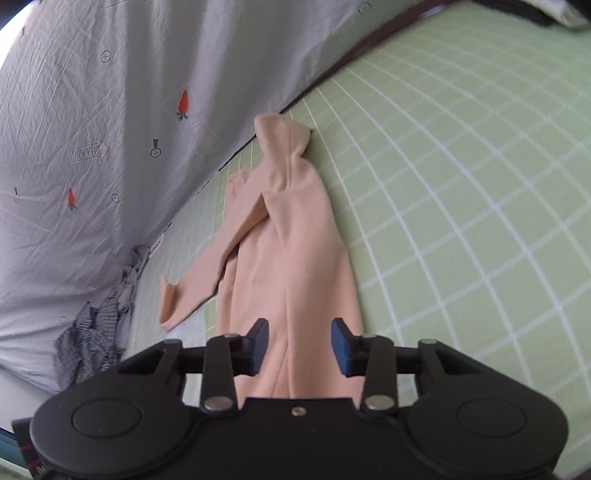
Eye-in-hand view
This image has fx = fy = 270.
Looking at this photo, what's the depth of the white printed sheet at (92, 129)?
Roughly 18.4 inches
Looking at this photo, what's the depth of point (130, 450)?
Roughly 1.4 inches
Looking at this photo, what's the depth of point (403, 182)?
Roughly 9.8 inches
